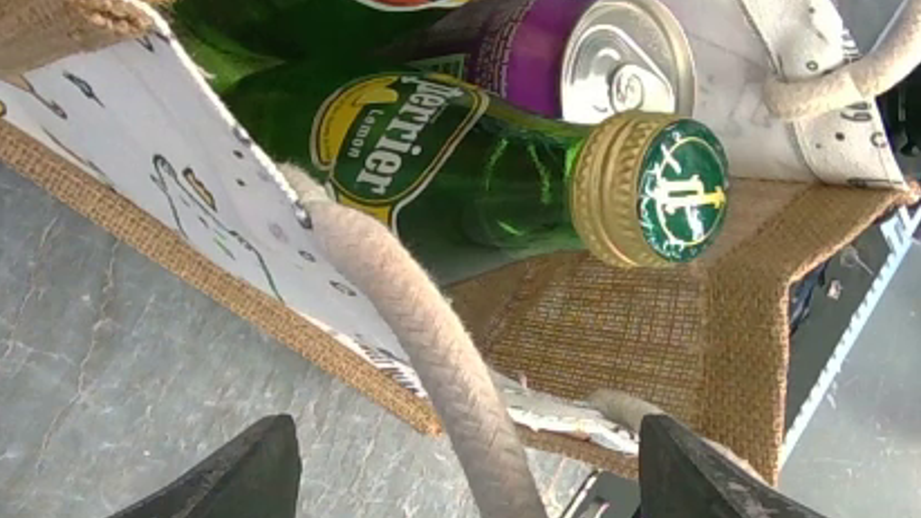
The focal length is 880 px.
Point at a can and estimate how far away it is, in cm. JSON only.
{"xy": [585, 48], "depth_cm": 23.1}
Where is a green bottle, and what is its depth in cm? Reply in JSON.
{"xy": [487, 182], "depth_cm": 17.5}
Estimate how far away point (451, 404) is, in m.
0.131
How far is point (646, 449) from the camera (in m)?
0.138
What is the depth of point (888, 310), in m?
0.567
